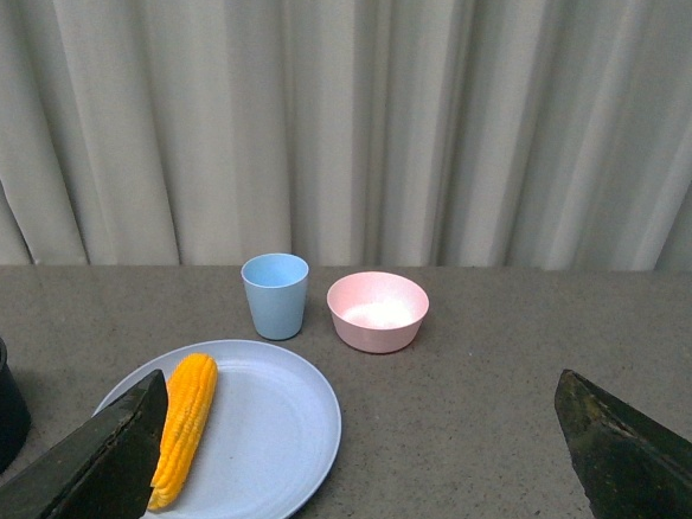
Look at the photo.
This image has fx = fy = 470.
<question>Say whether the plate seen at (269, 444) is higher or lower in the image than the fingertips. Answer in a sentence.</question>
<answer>In the image, the plate seen at (269, 444) appears lower than the fingertips.</answer>
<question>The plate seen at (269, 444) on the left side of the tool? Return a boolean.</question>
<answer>true</answer>
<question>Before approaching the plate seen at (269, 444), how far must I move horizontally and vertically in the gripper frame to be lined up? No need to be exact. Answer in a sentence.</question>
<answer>To line the gripper up with the plate seen at (269, 444) in its own frame, it should move 0.05 meters left and 0.27 meters down.</answer>
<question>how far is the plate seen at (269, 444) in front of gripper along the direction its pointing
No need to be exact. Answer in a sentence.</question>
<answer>The fingertips would draw level with the plate seen at (269, 444) after a forward move of 0.21 meters.</answer>
